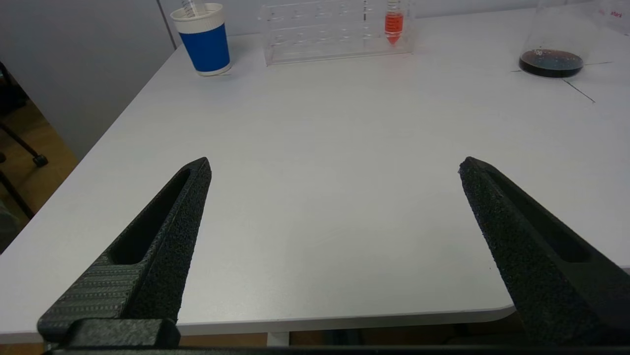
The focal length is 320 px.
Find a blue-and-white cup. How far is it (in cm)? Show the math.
Pixel: (200, 28)
Endpoints: (184, 44), (225, 36)
Size in the image = √((225 - 184)² + (44 - 36)²) = 42 px
Real size ≈ 6.4 cm
Distance = focal length × real size / size in the image = 320 × 6.4 / 42 = 48.8 cm
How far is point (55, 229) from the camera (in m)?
0.294
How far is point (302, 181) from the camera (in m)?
0.309
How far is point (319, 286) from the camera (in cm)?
22.5
